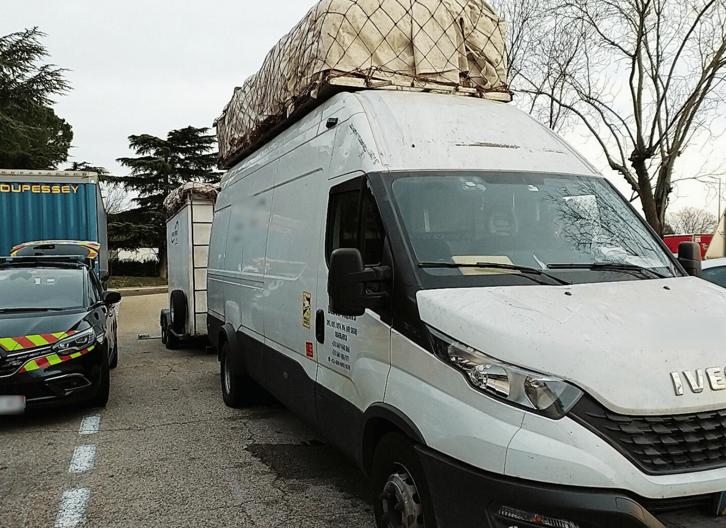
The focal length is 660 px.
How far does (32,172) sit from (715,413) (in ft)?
44.9

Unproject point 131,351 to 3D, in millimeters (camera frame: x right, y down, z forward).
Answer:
(-4092, 1544, 11619)

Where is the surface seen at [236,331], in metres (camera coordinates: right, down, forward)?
(-1.31, 0.70, 6.79)

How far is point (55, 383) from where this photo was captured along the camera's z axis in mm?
6280

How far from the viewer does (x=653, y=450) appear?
2513 millimetres

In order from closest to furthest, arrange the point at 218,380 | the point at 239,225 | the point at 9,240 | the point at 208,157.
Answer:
the point at 239,225 → the point at 218,380 → the point at 9,240 → the point at 208,157

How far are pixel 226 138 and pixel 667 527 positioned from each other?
6.57m

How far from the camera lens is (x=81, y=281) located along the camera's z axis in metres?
7.73

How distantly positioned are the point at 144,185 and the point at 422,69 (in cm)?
4028

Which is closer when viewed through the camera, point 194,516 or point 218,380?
point 194,516

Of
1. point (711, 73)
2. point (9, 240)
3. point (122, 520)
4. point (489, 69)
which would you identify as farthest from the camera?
point (711, 73)

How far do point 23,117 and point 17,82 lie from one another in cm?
143

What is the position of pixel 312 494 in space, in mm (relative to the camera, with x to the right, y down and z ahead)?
(-359, 1628, 4637)

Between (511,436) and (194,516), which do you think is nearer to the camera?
(511,436)

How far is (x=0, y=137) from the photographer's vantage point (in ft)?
79.7

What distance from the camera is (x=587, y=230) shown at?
147 inches

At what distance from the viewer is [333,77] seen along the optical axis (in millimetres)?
4487

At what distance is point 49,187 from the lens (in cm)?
1331

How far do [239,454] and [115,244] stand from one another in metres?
38.6

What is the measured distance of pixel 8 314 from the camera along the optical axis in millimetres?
6755

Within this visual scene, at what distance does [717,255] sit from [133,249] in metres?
37.8

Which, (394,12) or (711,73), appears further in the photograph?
(711,73)

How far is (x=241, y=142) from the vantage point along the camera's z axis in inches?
279
